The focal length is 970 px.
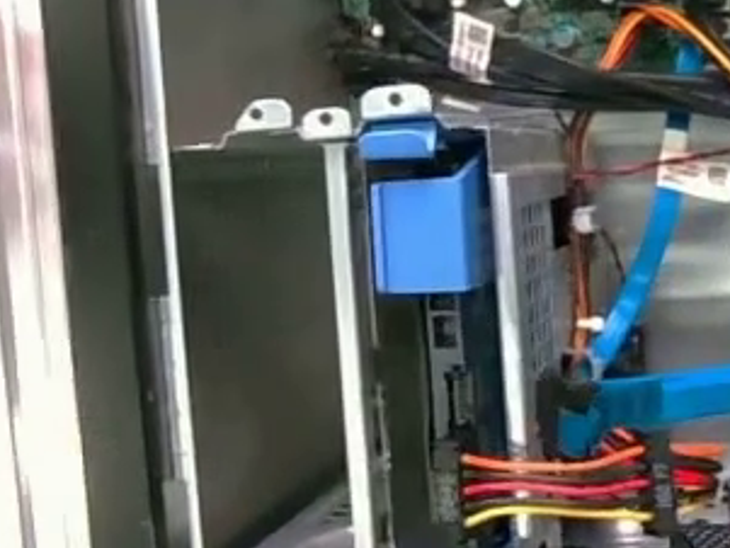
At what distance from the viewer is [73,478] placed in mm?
480

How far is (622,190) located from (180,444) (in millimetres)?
187

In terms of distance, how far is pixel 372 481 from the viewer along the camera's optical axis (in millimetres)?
239

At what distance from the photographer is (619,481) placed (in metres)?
0.22

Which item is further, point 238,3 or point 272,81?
point 272,81

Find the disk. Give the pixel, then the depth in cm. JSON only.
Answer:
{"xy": [430, 236], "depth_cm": 22.2}

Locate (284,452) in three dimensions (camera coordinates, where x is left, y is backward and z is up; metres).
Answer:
(0.025, -0.322, -0.057)

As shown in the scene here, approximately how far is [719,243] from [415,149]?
177 millimetres

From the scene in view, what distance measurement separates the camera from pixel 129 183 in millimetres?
236

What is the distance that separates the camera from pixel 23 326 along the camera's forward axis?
481mm

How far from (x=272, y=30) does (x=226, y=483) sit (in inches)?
5.46

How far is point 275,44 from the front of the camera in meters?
0.31

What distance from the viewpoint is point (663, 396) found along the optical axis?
0.591 feet

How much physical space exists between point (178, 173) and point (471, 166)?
7.2cm

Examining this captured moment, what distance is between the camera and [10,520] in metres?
0.50

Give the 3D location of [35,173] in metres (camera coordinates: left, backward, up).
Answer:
(0.151, -0.467, 0.048)

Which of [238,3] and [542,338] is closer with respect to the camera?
[542,338]

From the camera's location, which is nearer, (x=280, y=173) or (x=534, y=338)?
(x=534, y=338)
